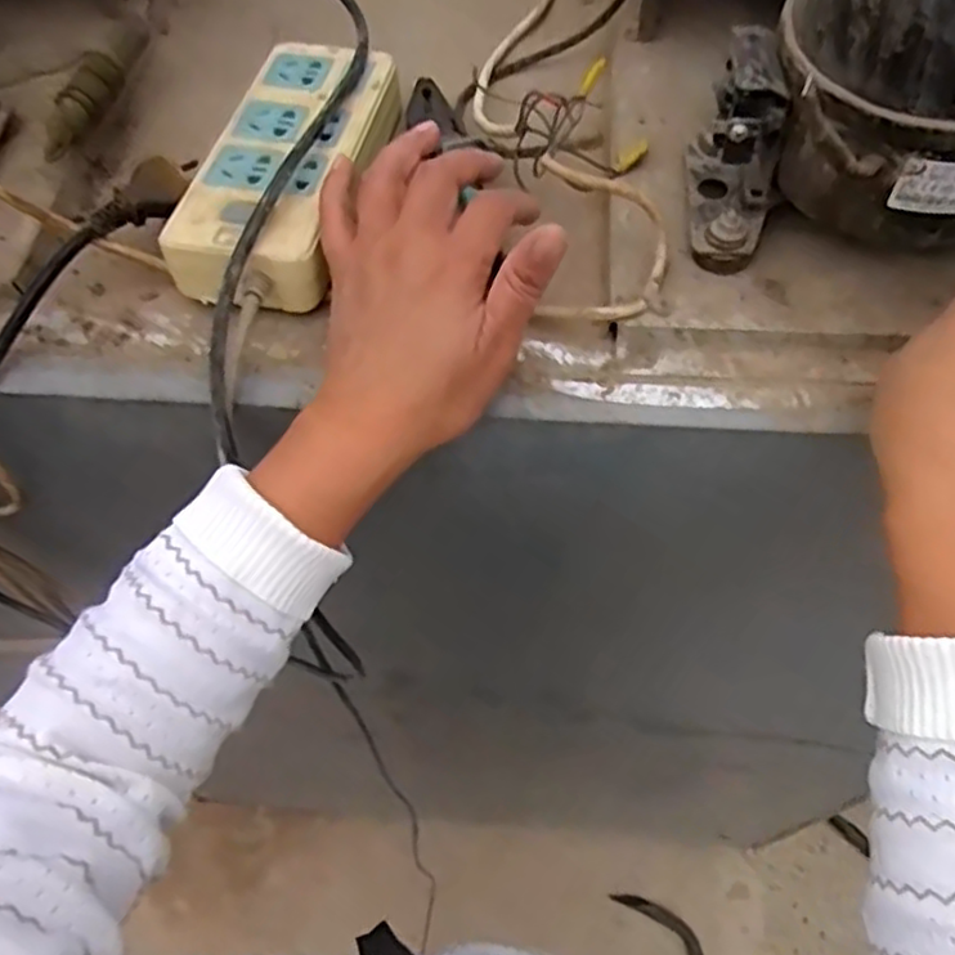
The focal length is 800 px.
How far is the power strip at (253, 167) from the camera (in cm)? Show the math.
Edges: (322, 44), (212, 304)
Real size ≈ 15.2 cm
Size in pixels = √((322 - 212)² + (304 - 44)²) = 282 px
Depth = focal length × real size / size in pixels = 800 × 15.2 / 282 = 43.1 cm
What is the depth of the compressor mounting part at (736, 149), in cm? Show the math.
Edges: (751, 25), (721, 273)
Real size ≈ 12.2 cm
Size in pixels = √((751 - 721)² + (273 - 25)²) = 250 px
Depth = focal length × real size / size in pixels = 800 × 12.2 / 250 = 39.0 cm
